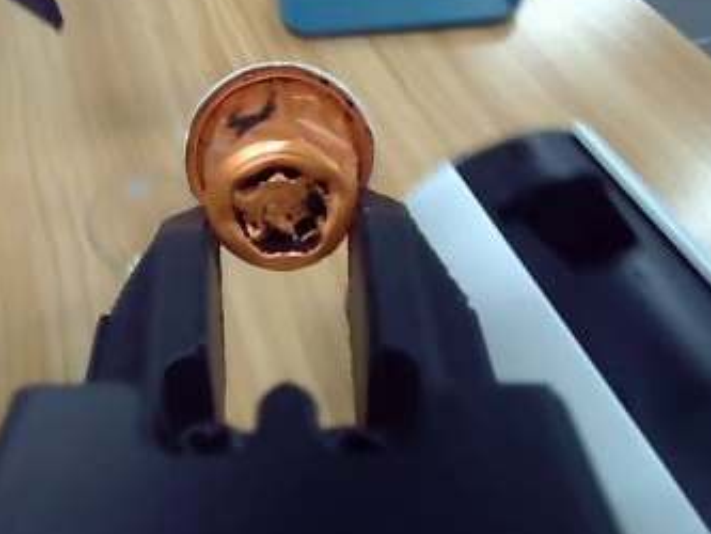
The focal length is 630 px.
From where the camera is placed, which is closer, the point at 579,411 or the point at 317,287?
the point at 579,411

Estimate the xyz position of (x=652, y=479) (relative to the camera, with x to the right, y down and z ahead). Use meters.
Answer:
(0.078, 0.056, 0.181)

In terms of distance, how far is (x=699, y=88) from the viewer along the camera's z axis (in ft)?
1.92

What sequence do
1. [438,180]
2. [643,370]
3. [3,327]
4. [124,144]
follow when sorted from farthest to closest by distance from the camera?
[124,144], [3,327], [438,180], [643,370]

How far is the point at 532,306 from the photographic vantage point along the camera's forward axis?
209 millimetres

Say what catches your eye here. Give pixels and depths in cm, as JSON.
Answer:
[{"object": "orange capsule", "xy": [280, 165], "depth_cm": 10.3}]

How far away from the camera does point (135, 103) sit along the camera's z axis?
566 millimetres

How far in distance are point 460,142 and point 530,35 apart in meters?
0.16

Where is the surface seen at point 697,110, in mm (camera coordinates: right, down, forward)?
(290, -135, 570)

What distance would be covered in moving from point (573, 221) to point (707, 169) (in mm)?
377

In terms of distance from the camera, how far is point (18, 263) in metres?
0.47

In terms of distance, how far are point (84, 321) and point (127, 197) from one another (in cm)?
11.6

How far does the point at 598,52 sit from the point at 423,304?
23.94 inches

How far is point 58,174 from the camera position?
517 mm

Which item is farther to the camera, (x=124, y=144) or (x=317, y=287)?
(x=124, y=144)

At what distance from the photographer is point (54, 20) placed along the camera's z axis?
1.079 feet

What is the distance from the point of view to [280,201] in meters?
0.10

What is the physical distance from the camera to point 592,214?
0.22 meters
